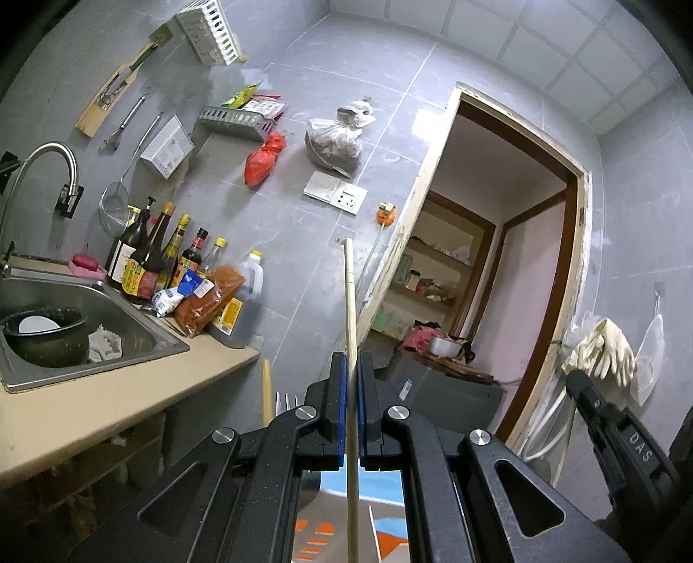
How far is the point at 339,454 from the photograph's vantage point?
0.067 meters

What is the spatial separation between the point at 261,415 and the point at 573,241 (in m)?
1.342

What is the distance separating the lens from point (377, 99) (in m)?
0.771

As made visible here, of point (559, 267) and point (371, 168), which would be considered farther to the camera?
point (559, 267)

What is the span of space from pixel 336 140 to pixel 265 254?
384mm

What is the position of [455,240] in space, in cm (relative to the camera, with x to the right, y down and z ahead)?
(93.0, -45.3, 215.4)

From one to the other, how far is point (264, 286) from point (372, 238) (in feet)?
1.091

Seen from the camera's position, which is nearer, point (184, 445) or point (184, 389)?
point (184, 389)

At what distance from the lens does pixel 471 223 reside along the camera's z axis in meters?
2.046

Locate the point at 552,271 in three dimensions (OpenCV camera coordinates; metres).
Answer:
(1.092, -0.112, 1.115)

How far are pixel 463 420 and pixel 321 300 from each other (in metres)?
0.929

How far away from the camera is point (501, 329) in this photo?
147.4 centimetres

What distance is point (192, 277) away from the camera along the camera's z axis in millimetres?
654

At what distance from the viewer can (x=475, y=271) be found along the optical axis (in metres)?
1.999

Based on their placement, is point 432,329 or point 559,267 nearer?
point 559,267

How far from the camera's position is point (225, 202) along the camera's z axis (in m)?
0.742

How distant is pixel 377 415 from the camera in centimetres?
7.8

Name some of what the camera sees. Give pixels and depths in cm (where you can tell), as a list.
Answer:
- beige counter (129, 389): 24.3 cm
- steel sink (143, 333): 44.1 cm
- dark pot (45, 335)
- pale wooden chopstick (350, 295)
